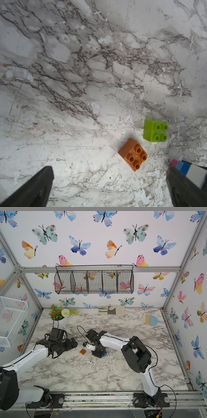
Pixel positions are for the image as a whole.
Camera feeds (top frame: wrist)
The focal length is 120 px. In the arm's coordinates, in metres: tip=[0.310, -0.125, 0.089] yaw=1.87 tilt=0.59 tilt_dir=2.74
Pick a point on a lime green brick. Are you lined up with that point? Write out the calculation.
Lime green brick: at (155, 131)
Where the gripper would land: (86, 141)
Offset right in the picture: about 0.107 m
Offset up in the picture: about 0.009 m
Picture right, in the arm's axes = (cos(yaw), sin(yaw)) = (cos(1.87), sin(1.87)) = (-0.295, 0.956)
Picture up, in the arm's axes = (-sin(yaw), cos(yaw)) = (-0.956, -0.295)
Move = offset right * picture right + offset up * picture up = 0.107 * (-0.295, 0.956) + 0.009 * (-0.956, -0.295) = (-0.040, 0.100) m
Target = tip + move = (0.310, -0.125) + (-0.040, 0.100) = (0.270, -0.025) m
Distance to move = sqrt((-0.040)^2 + 0.100^2) = 0.108 m
Lined up (within 0.02 m)? 0.108 >= 0.02, so no
